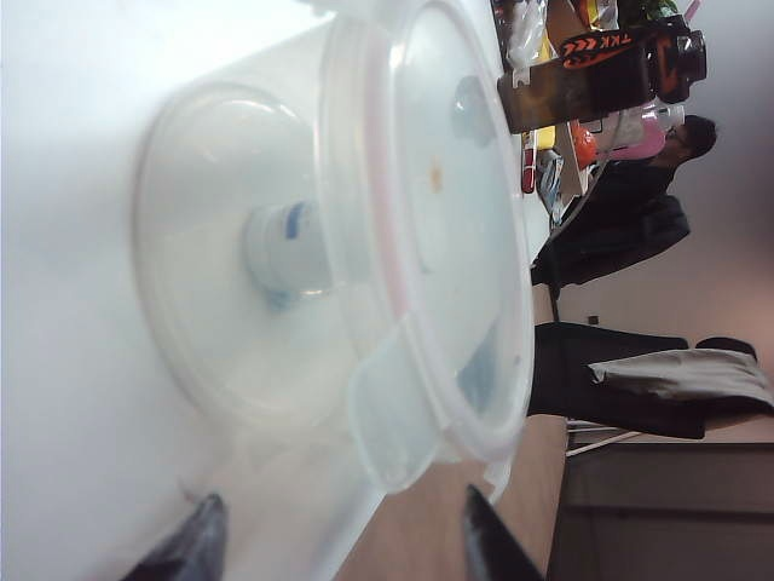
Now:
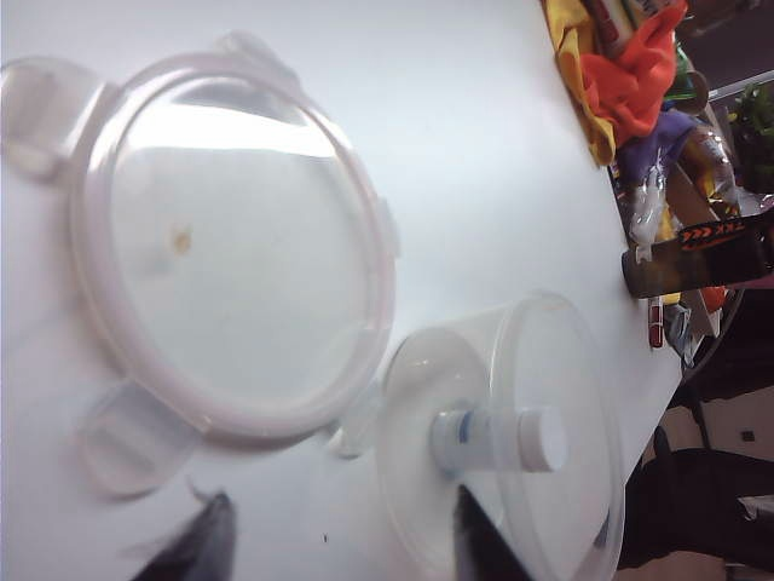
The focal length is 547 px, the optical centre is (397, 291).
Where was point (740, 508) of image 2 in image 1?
[590, 373]
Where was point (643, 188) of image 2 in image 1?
[524, 4]
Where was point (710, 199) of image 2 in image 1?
[592, 26]
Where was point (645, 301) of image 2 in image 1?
[519, 139]
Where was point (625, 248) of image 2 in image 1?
[501, 74]
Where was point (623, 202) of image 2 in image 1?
[501, 19]
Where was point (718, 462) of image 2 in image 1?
[573, 333]
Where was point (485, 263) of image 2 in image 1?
out of view
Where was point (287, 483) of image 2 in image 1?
out of view
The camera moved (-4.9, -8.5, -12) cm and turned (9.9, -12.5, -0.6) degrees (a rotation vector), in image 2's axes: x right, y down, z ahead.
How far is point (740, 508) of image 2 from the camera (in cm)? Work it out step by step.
Match in image 1: (590, 373)
Lens distortion: small
Without the rotation = (590, 373) rotated by (-9.9, 12.5, 0.6) degrees = (750, 492)
Shift in y = 492 - 508 = -16 px
Pixels from centre = 492 - 291 = 201 px
Depth = (focal length * move down - pixels from centre * move ahead) / shift = (547 * (-8.5) - 201 * (-12)) / (-16) = (-4649.5 - (-2412)) / (-16) = -2237.5 / (-16) = 139.8 cm
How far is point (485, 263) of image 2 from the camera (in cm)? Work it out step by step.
Match in image 1: out of view, so can't triangulate
Depth ≈ 40.9 cm
